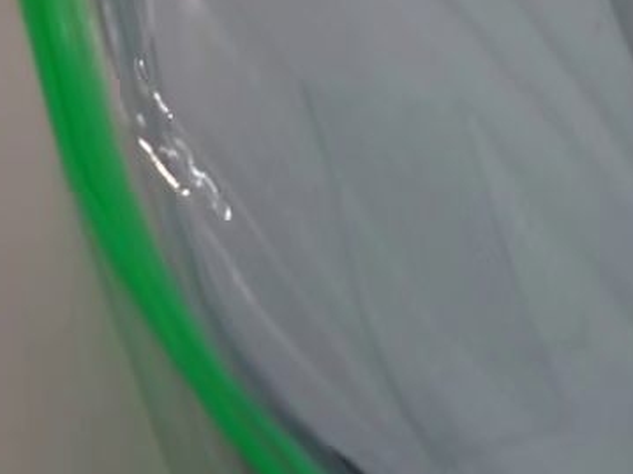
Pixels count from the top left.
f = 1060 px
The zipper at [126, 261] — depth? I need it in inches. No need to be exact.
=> ~8 inches.
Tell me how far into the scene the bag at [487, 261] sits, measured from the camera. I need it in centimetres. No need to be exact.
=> ~28 centimetres.
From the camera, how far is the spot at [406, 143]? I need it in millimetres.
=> ~279 millimetres.
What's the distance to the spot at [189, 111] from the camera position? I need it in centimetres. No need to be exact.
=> ~24 centimetres.
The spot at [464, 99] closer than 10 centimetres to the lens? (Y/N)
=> N.
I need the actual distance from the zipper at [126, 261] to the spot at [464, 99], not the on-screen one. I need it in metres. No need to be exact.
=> ~0.13 metres.
